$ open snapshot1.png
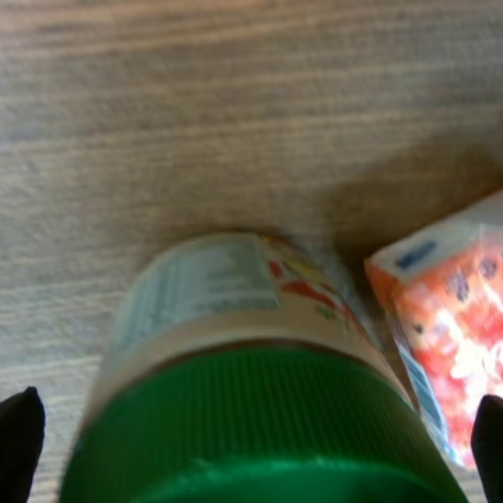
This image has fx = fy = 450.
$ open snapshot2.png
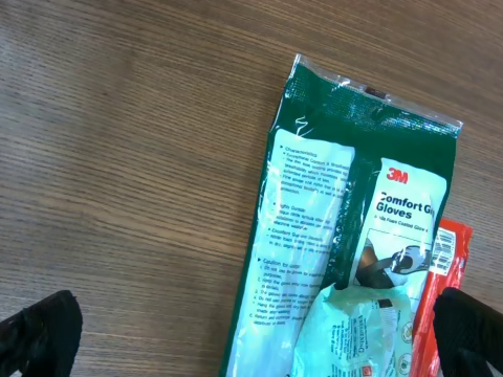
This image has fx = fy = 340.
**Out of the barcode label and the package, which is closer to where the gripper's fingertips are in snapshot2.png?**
the package

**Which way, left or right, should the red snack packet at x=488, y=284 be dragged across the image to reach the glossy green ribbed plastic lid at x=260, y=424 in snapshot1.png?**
left

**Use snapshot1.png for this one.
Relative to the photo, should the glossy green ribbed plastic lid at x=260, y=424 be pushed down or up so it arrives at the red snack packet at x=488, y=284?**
up

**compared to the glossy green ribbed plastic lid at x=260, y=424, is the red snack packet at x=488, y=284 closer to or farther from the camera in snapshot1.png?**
farther

